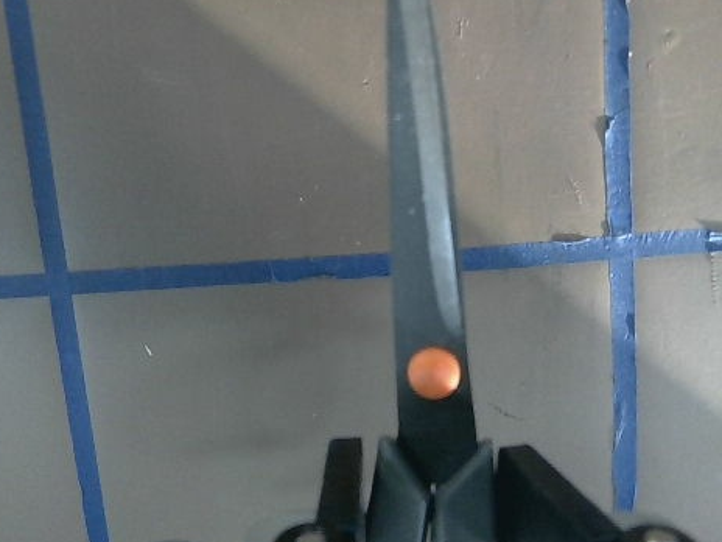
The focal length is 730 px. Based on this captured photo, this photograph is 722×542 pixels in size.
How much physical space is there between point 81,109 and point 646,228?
0.235 metres

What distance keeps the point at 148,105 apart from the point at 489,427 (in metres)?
0.195

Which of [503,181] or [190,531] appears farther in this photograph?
[190,531]

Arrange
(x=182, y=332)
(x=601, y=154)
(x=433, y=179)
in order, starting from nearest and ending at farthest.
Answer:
1. (x=433, y=179)
2. (x=601, y=154)
3. (x=182, y=332)

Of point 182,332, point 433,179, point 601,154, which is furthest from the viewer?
point 182,332

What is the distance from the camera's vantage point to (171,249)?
0.308 metres

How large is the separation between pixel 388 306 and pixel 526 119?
95 millimetres

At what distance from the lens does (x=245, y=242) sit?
0.306 metres

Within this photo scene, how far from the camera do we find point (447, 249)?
13.7 cm

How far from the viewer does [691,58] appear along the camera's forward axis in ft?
0.937

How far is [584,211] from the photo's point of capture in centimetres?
29.6

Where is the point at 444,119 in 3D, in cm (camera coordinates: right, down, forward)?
(1.5, -2.8, 13.6)

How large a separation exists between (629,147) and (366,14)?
11.7 centimetres

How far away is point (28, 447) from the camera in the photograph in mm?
325

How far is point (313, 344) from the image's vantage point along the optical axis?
1.019 ft

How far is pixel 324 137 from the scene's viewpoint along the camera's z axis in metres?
0.298

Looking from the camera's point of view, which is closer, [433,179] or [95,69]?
[433,179]

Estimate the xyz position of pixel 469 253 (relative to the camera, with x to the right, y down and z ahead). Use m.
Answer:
(0.045, -0.007, 0.301)

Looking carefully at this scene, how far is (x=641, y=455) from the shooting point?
0.310 meters

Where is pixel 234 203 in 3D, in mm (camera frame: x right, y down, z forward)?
(-52, -28, 304)

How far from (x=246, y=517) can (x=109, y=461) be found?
0.066 metres

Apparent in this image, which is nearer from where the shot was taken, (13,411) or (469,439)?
(469,439)
